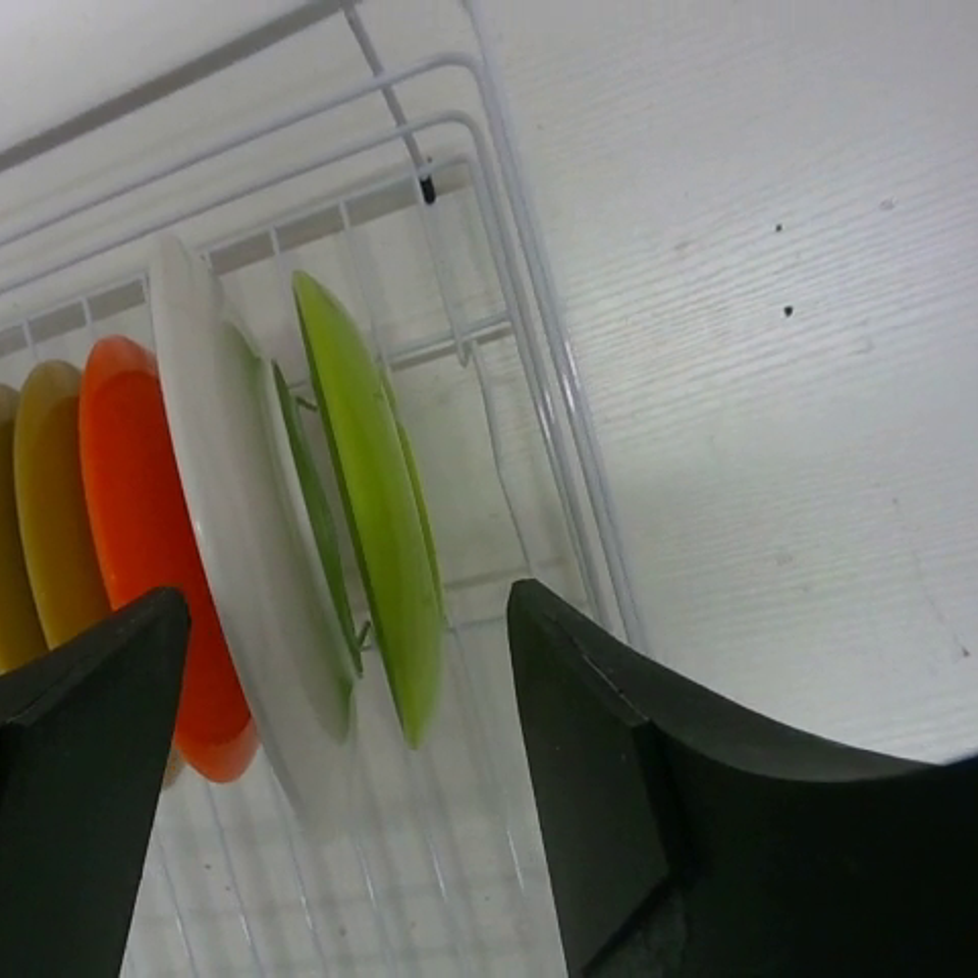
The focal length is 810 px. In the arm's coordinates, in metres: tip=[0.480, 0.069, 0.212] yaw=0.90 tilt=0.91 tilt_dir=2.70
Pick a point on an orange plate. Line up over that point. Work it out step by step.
Orange plate: pixel (141, 528)
Where the gripper would land: (404, 575)
Gap right in the picture ≈ -0.064 m
Gap up in the picture ≈ 0.011 m
Picture right, in the arm's axes = (cos(yaw), sin(yaw)) = (cos(0.90), sin(0.90)) = (0.622, 0.783)
Picture up, in the arm's axes = (-sin(yaw), cos(yaw)) = (-0.783, 0.622)
Move = gap right × picture right + gap up × picture up = -0.064 × (0.622, 0.783) + 0.011 × (-0.783, 0.622) = (-0.048, -0.043) m
Target = tip + move = (0.480, 0.069) + (-0.048, -0.043) = (0.432, 0.026) m
Distance to move = √((-0.048)² + (-0.043)²) = 0.064 m
Already lined up (within 0.02 m)? 0.064 ≥ 0.02, so no
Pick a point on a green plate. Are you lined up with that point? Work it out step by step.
Green plate: pixel (373, 473)
Where the gripper would land: (404, 575)
Gap right in the picture ≈ -0.006 m
Gap up in the picture ≈ 0.023 m
Picture right, in the arm's axes = (cos(yaw), sin(yaw)) = (cos(0.90), sin(0.90)) = (0.622, 0.783)
Picture up, in the arm's axes = (-sin(yaw), cos(yaw)) = (-0.783, 0.622)
Move = gap right × picture right + gap up × picture up = -0.006 × (0.622, 0.783) + 0.023 × (-0.783, 0.622) = (-0.022, 0.010) m
Target = tip + move = (0.480, 0.069) + (-0.022, 0.010) = (0.458, 0.079) m
Distance to move = √((-0.022)² + 0.010²) = 0.024 m
Lined up (within 0.02 m)? 0.024 ≥ 0.02, so no
